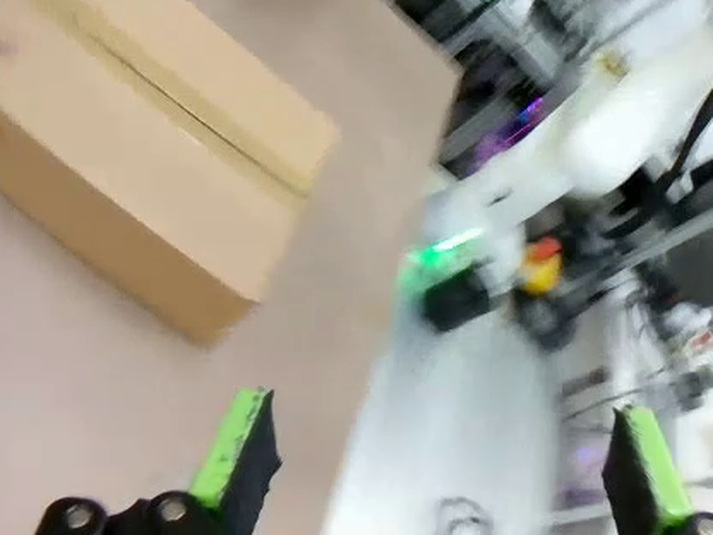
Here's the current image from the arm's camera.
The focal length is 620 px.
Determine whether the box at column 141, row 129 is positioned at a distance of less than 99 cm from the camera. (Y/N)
Y.
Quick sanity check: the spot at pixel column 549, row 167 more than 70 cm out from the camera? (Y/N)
Y.
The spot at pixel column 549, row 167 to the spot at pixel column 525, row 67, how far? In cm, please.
About 110.6 cm.
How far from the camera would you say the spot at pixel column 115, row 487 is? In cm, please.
About 46.0 cm.
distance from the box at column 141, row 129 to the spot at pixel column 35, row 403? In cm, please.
About 24.3 cm.
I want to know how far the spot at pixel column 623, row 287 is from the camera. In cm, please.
About 115.6 cm.
